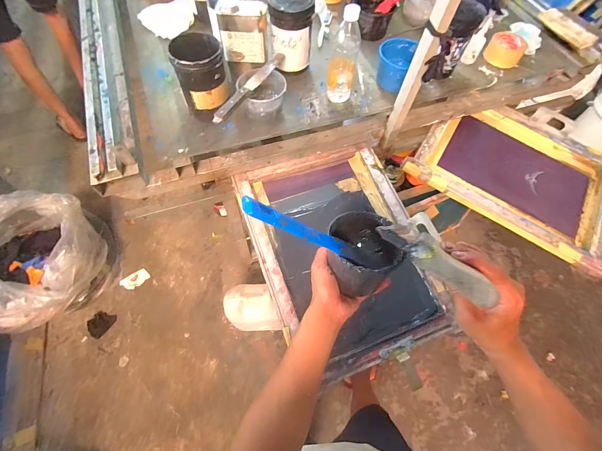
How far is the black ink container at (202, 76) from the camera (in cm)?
69.2
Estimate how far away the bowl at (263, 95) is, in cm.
74.5
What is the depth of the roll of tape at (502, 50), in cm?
90.5
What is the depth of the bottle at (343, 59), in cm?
72.2
